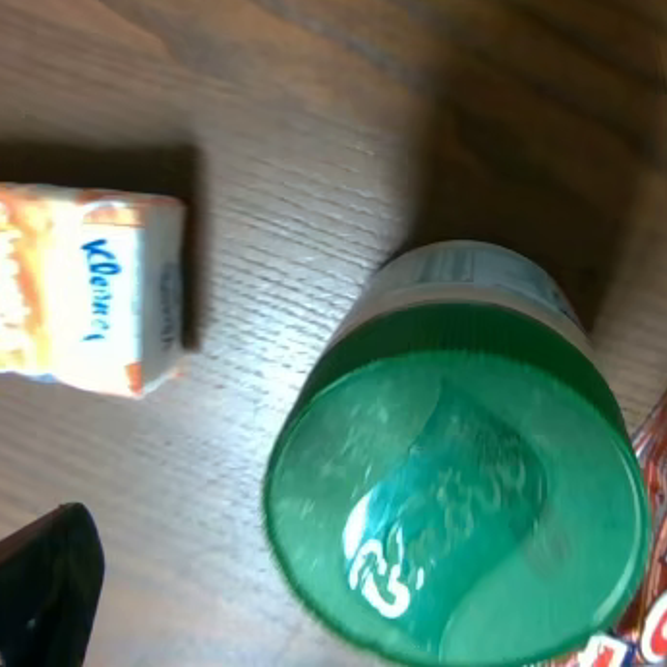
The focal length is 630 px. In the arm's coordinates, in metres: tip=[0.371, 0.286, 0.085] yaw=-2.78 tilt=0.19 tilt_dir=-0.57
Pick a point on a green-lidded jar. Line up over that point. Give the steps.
Green-lidded jar: at (457, 482)
Going straight down, the gripper lands at: (407, 516)
Offset right in the picture ≈ 0.008 m
Offset up in the picture ≈ 0.006 m
Picture right, in the arm's axes = (cos(yaw), sin(yaw)) = (cos(-2.78), sin(-2.78)) = (-0.935, -0.354)
Picture up, in the arm's axes = (-sin(yaw), cos(yaw)) = (0.354, -0.935)
Move = offset right × picture right + offset up × picture up = 0.008 × (-0.935, -0.354) + 0.006 × (0.354, -0.935) = (-0.005, -0.008) m
Goal = tip + move = (0.371, 0.286) + (-0.005, -0.008) = (0.366, 0.278) m
Length of the move = √((-0.005)² + (-0.008)²) = 0.009 m
Lined up already (within 0.02 m)? 0.009 < 0.02, so yes
